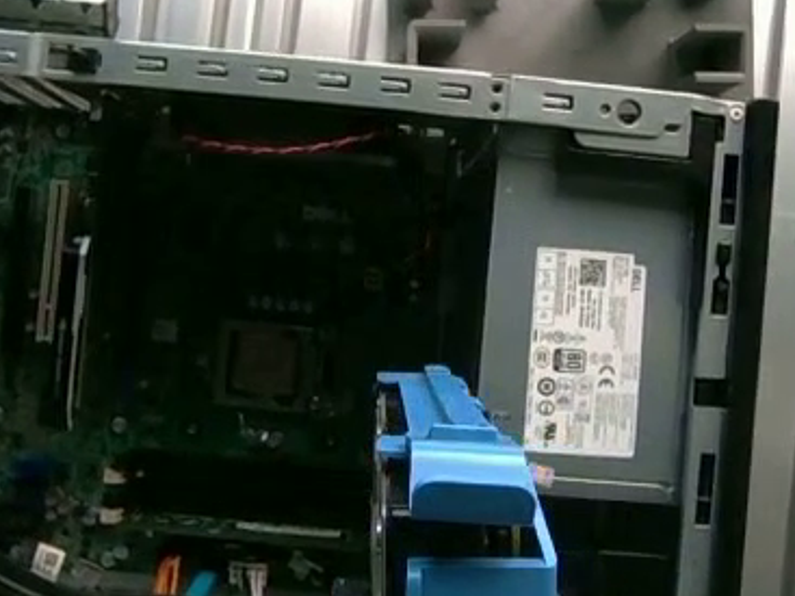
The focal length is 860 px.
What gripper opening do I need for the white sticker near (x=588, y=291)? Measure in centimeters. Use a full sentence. To grasp the white sticker near (x=588, y=291), the gripper must open about 4.2 centimeters.
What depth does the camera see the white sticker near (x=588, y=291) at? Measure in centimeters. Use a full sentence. The distance between the lens and the white sticker near (x=588, y=291) is 32.6 centimeters.
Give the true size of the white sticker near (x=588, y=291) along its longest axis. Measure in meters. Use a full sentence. From one end to the other, the white sticker near (x=588, y=291) is roughly 0.076 meters.
